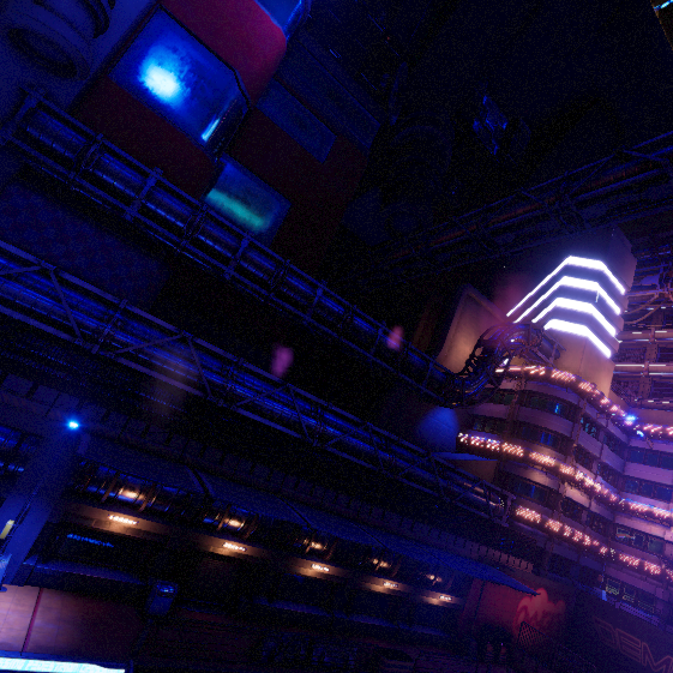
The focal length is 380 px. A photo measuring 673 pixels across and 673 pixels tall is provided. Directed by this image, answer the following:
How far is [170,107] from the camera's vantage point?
70.7ft

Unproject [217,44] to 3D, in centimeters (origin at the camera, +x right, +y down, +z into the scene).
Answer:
(-679, -1671, 2282)

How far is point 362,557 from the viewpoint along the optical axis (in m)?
21.5

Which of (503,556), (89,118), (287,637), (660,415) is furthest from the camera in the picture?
(660,415)

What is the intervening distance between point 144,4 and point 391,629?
36467mm

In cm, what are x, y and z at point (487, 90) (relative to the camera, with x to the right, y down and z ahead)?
(2493, -4026, 6370)

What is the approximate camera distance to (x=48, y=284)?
47.8 ft

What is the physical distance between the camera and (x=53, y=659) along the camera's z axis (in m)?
11.2

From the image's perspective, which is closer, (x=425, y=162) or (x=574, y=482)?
(x=574, y=482)

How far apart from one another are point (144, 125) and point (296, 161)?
15.3 meters

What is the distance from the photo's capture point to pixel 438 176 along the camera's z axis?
4363cm

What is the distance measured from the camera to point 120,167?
720 inches

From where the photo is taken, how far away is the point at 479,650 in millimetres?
24760

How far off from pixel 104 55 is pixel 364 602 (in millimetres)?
31864

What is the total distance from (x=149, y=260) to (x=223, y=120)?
32.5 feet

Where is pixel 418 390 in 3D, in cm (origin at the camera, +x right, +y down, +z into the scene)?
(575, 383, 2665)

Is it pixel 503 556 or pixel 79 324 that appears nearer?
pixel 79 324

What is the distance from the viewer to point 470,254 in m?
26.2

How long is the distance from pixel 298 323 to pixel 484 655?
24.8m

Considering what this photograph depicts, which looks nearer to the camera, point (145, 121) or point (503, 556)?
point (145, 121)

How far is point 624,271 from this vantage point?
132 ft

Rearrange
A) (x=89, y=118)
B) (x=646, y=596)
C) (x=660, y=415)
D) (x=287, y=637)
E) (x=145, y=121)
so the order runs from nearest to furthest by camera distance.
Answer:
1. (x=287, y=637)
2. (x=89, y=118)
3. (x=145, y=121)
4. (x=646, y=596)
5. (x=660, y=415)

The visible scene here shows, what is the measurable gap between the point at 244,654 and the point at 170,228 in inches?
775
